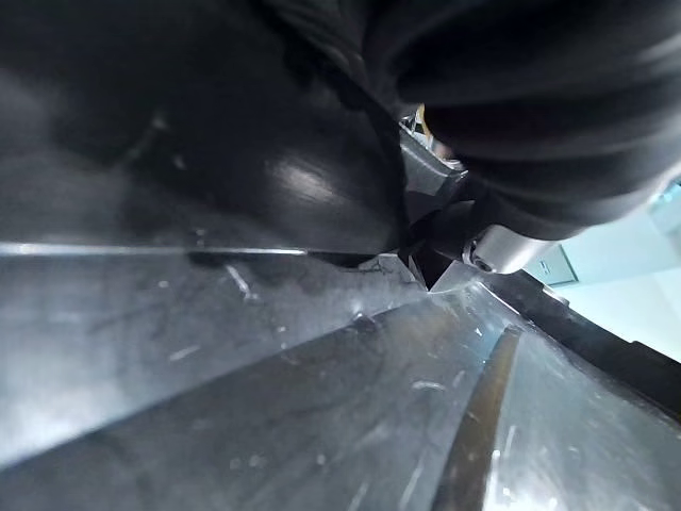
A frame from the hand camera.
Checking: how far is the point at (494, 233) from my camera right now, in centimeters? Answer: Approximately 9.1 cm.
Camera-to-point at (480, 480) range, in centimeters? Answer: Approximately 7.2 cm.
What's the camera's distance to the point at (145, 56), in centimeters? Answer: Approximately 6.3 cm.
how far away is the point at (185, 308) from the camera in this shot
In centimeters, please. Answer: Approximately 6.8 cm.
